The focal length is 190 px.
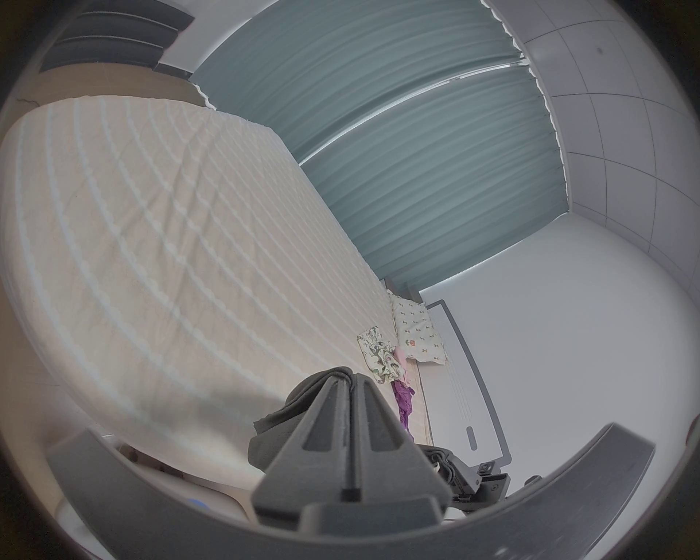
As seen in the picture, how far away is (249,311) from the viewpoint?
37.3cm

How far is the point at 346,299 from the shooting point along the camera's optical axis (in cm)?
86.8

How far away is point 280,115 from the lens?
122.4 cm

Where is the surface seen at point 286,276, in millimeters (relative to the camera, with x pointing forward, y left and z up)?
(547, 188, 11)

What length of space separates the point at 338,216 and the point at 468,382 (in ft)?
5.63

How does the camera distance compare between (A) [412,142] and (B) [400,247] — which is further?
(B) [400,247]

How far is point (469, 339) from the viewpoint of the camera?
1316 millimetres

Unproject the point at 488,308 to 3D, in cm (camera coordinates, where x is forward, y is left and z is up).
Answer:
(141.2, -121.3, -24.7)

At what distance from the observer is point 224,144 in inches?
20.02

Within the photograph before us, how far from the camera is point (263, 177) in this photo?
0.67 meters

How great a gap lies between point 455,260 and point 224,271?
2.10 meters

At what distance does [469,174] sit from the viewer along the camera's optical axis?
55.51 inches

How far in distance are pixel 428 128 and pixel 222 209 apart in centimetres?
168.0

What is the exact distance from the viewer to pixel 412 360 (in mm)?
1388

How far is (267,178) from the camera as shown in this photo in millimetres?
694

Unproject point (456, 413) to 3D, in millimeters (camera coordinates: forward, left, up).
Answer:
(965, -694, -864)

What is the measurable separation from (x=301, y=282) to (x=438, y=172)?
1.57 metres

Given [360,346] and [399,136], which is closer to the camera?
[360,346]

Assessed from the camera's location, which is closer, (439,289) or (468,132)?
(468,132)

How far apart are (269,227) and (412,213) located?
57.07 inches

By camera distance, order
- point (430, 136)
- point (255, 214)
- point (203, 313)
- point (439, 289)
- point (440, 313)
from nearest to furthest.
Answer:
point (203, 313) → point (255, 214) → point (430, 136) → point (440, 313) → point (439, 289)

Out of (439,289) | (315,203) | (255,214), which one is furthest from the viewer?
(439,289)

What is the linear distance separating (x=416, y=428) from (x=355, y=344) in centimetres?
69.6
